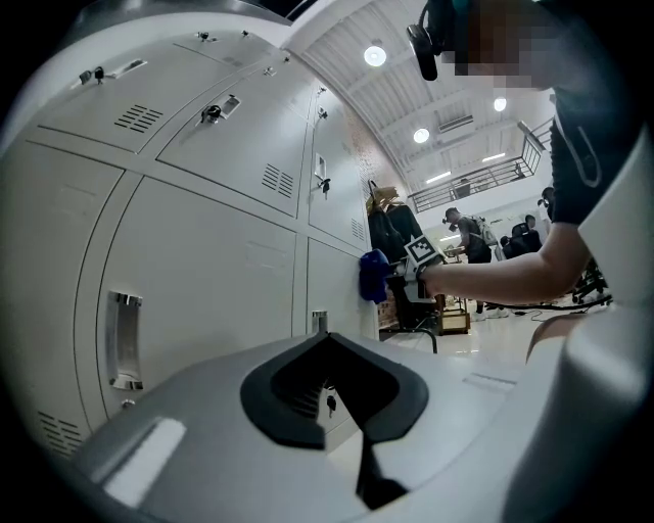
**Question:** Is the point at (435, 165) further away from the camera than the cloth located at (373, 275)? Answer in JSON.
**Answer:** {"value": true}

